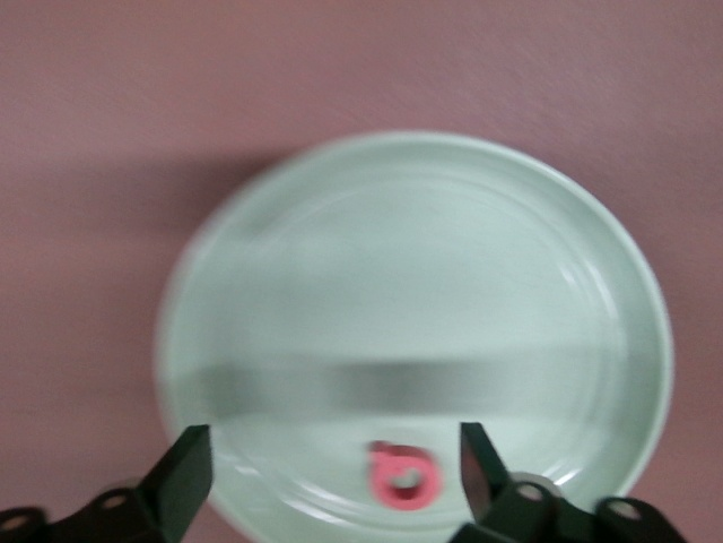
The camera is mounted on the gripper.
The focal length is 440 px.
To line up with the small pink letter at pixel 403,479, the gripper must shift right.
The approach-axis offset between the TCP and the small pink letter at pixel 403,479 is 3.5 cm.
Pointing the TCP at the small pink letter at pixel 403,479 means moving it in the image down.
